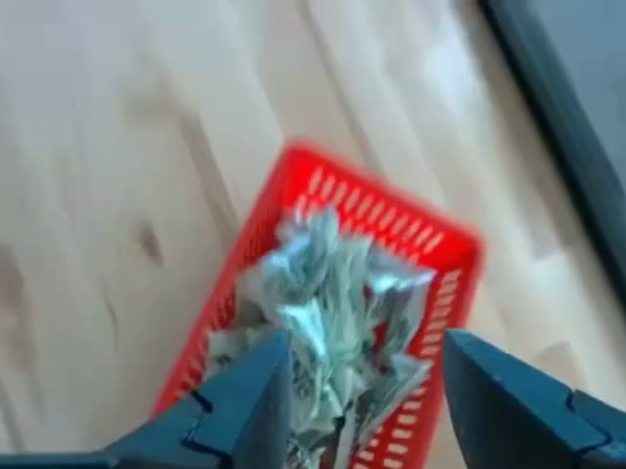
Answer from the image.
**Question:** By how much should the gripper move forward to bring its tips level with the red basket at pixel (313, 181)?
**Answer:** 15.4 centimeters

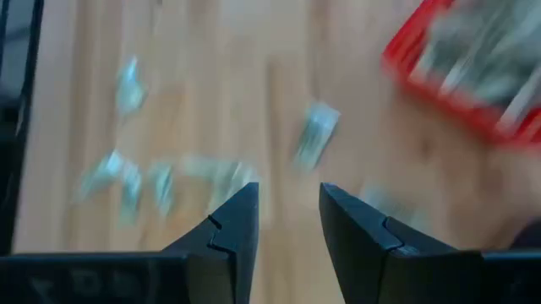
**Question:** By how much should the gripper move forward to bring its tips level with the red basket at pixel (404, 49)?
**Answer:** 10.5 centimeters

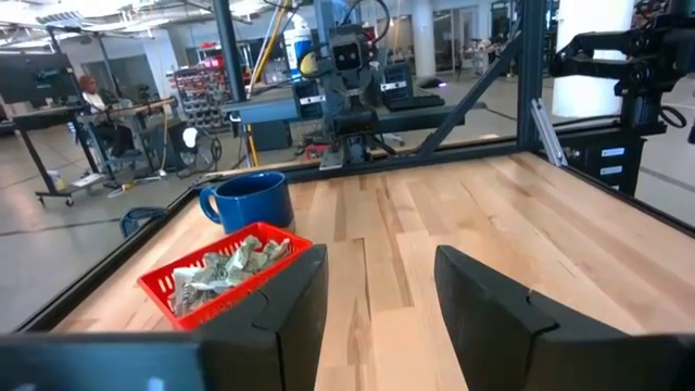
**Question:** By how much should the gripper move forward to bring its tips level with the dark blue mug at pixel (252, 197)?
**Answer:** 35.0 centimeters

